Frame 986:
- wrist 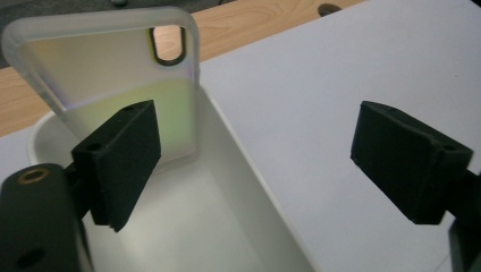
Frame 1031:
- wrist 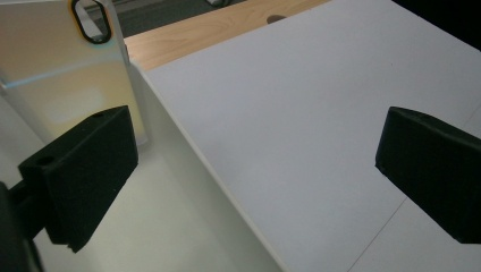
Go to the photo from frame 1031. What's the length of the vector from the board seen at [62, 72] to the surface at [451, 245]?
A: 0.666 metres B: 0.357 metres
B
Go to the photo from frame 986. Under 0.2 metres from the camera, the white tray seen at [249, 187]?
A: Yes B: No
A
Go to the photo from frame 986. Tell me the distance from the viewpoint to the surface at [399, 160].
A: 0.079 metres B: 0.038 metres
A
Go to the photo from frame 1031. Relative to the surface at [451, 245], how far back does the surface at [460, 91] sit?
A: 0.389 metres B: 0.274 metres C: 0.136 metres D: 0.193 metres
C
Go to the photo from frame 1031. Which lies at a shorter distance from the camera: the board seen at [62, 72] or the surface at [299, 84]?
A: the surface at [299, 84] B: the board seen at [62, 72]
B
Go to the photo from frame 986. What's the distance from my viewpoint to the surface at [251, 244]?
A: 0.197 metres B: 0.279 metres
A
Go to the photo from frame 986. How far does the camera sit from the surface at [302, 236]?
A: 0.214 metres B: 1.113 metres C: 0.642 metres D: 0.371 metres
A
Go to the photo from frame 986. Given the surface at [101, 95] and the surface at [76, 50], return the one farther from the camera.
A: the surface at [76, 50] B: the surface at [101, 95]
B
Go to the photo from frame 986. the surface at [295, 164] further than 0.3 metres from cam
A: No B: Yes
A
